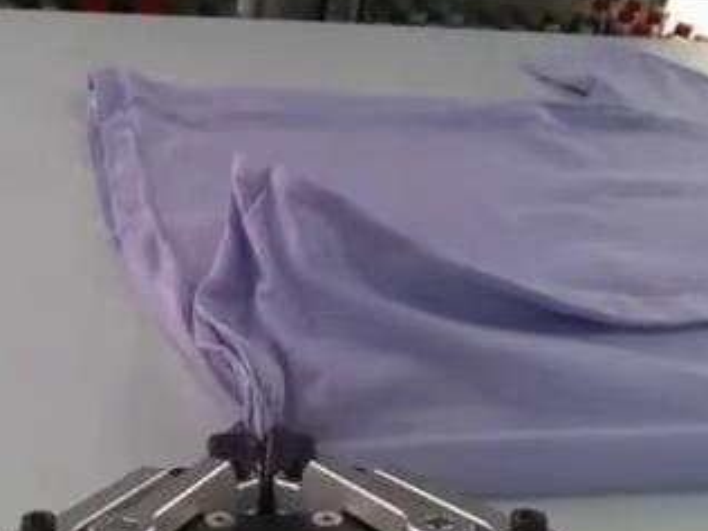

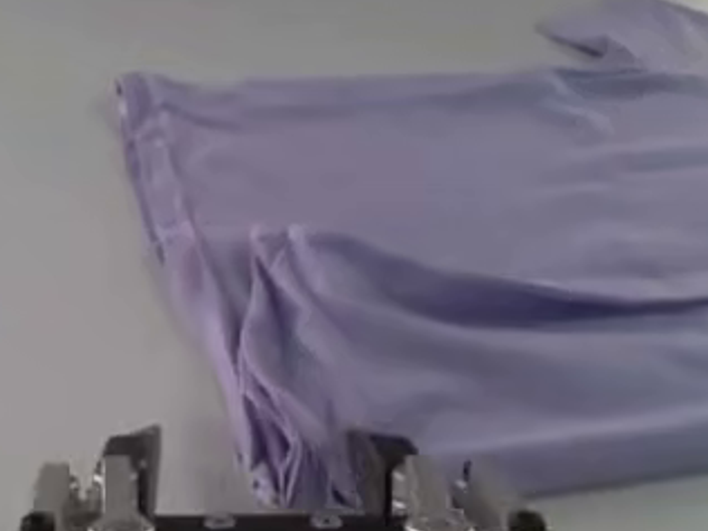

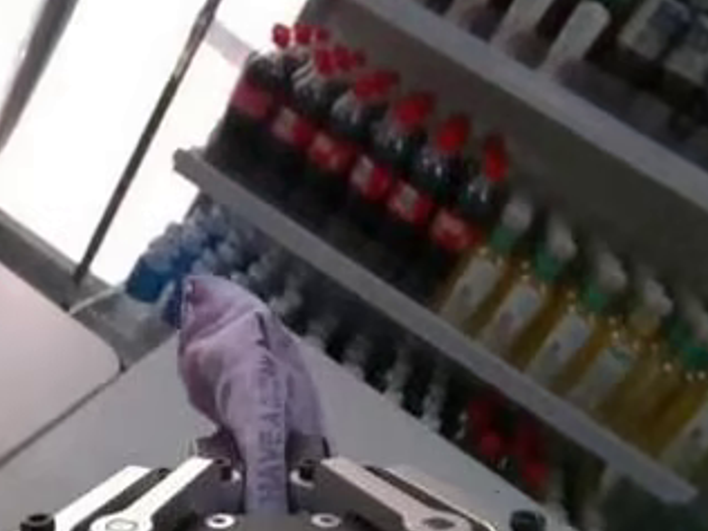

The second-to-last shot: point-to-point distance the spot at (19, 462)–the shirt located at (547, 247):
257 millimeters.
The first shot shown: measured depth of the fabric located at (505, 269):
324 millimeters.
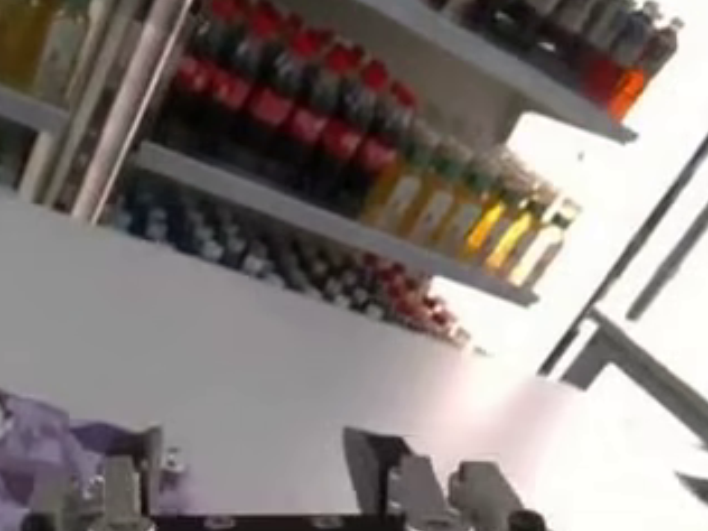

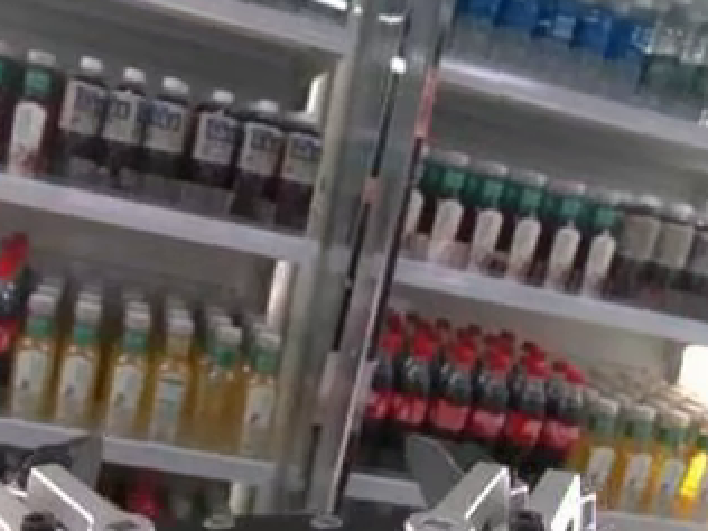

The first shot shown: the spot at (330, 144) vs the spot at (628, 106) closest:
The spot at (330, 144).
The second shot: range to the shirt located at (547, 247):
373 millimeters.
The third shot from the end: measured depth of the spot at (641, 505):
1244 millimeters.
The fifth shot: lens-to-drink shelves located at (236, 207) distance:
1175 millimeters.
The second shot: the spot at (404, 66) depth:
526 millimeters.
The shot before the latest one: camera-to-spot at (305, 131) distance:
1177 millimeters.
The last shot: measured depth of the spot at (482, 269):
1316 millimeters.
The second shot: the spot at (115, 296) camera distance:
309 millimeters.
